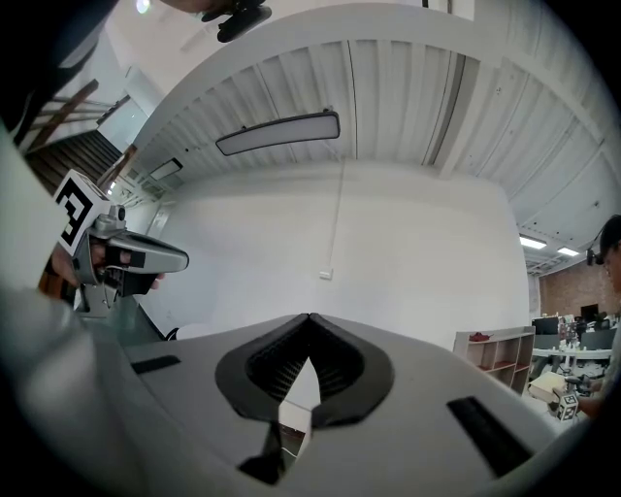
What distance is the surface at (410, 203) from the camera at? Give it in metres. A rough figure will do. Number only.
1.1
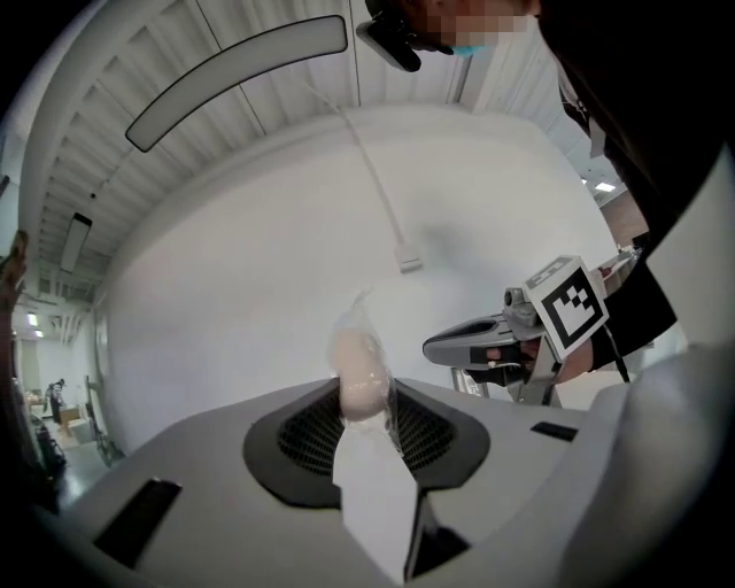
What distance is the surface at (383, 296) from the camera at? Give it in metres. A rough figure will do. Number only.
0.6
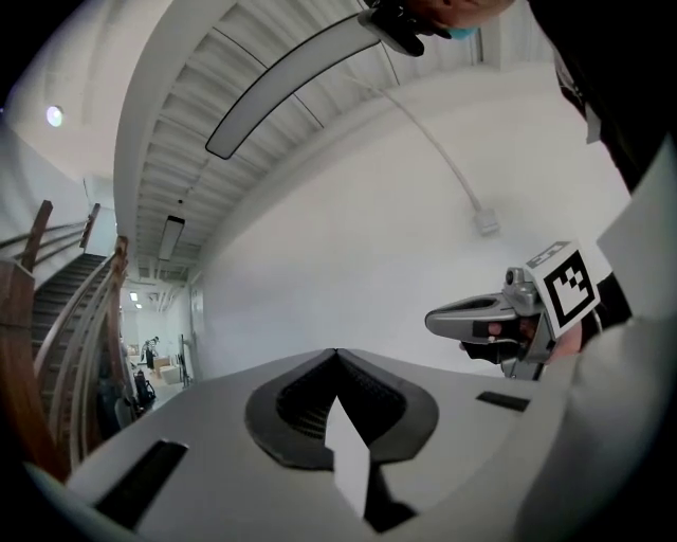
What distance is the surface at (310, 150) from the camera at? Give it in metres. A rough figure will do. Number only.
1.1
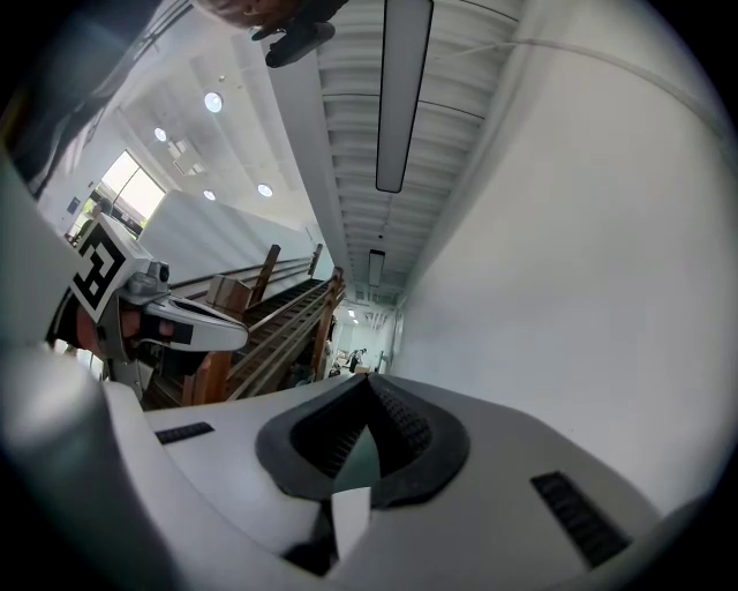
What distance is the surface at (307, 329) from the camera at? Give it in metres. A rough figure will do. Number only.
2.2
